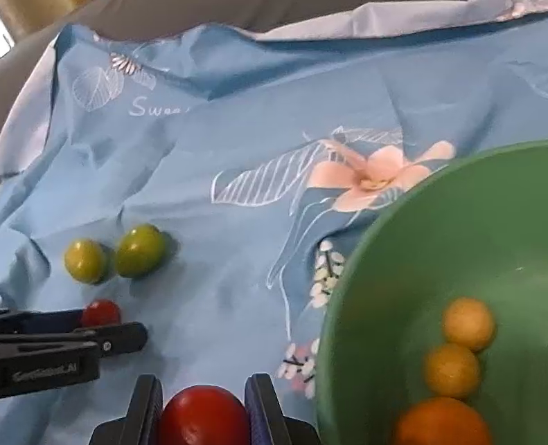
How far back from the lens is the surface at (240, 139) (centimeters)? It's 42.6 centimeters away.
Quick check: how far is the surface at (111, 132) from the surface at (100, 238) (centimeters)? I'd say 26.7 centimeters.
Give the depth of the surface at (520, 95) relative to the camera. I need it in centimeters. Depth: 33.8 centimeters.
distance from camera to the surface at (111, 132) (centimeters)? The surface at (111, 132) sits about 55.8 centimeters away.
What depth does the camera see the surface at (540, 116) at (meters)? The depth is 0.319 meters.
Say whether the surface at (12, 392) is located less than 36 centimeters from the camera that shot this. Yep.
